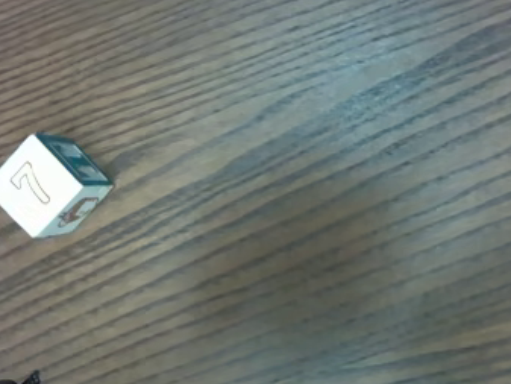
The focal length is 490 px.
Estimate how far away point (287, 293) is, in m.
0.215
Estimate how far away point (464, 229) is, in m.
0.205
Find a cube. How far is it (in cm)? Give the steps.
Location: (50, 185)
Edge pixels: (14, 219), (82, 152)
Apparent span = √((82 - 14)² + (219 - 152)²) = 95 px
Actual span ≈ 3.9 cm
Distance = focal length · actual span / apparent span = 490 · 3.9 / 95 = 20.1 cm
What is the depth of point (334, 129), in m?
0.206
